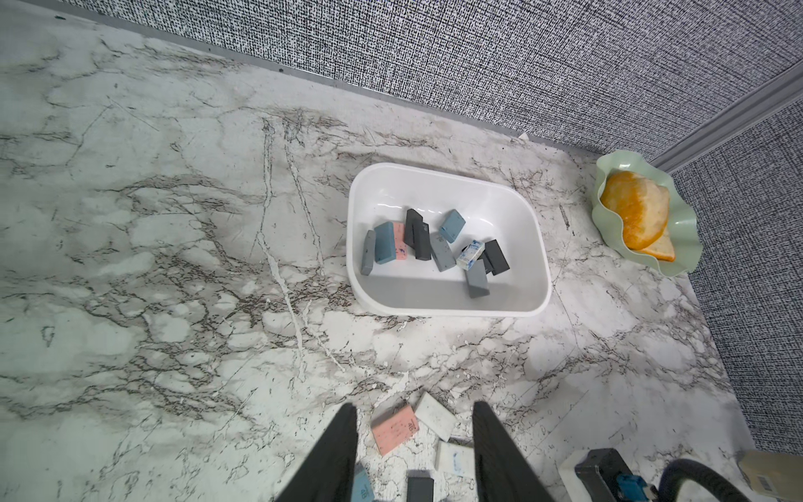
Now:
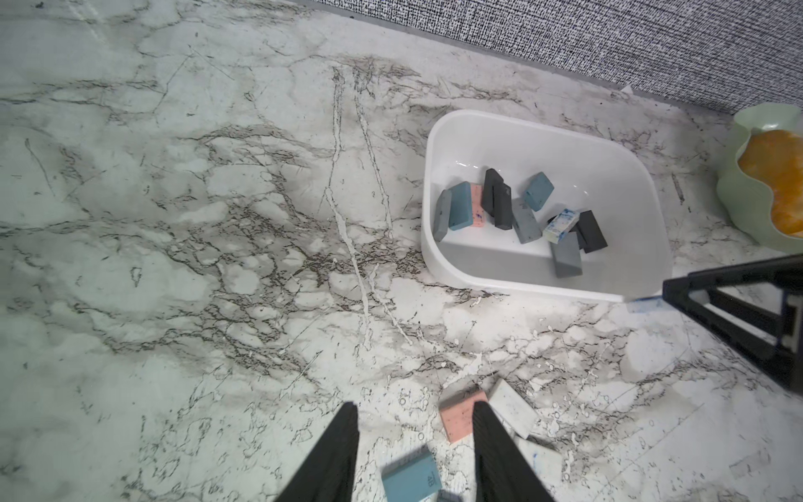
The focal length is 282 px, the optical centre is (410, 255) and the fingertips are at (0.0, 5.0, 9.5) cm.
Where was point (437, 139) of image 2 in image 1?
[359, 188]
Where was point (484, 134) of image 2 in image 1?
[402, 182]
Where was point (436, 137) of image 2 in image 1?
[358, 187]
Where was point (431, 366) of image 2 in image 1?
[363, 389]
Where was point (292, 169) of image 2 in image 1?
[222, 216]
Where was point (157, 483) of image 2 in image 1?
out of view
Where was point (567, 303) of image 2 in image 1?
[479, 319]
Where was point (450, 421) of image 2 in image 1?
[380, 437]
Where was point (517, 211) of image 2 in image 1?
[435, 244]
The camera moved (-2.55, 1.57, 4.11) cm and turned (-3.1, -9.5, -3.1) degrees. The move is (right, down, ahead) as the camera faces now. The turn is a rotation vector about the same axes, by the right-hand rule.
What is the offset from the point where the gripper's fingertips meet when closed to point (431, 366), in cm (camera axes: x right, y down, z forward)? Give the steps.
Same point in image 1: (363, 389)
Lens distortion: small
Corrected for the turn = (363, 389) rotated by (3.1, 9.5, 3.1) degrees = (404, 367)
Disparity in x = 404 - 431 = -27 px
Pixels from centre = 404 - 410 = -6 px
Depth = (focal length * move right - pixels from centre * move ahead) / disparity = (282 * (-2.55) - (-6) * 4.11) / (-27) = (-719.1 - (-24.66)) / (-27) = -694.44 / (-27) = 25.7 cm
Right of the camera ≈ 1.9 cm
Down from the camera ≈ 9.5 cm
From the fingertips = (right, down, depth) - fingertips = (1.9, 9.5, 25.7) - (0.0, 5.0, 9.5) = (1.9, 4.5, 16.2) cm
If I closed now, would that point be between the fingertips? no
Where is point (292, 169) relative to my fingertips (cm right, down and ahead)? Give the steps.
Same point in image 1: (222, 216)
Lens distortion: small, but non-square pixels can throw off triangulation
Depth by eye ≈ 28.1 cm
Right of the camera ≈ -11.8 cm
Down from the camera ≈ -8.1 cm
From the fingertips = (right, down, depth) - fingertips = (-11.8, -8.1, 28.1) - (0.0, 5.0, 9.5) = (-11.8, -13.1, 18.6) cm
If I closed now, would that point be between the fingertips? no
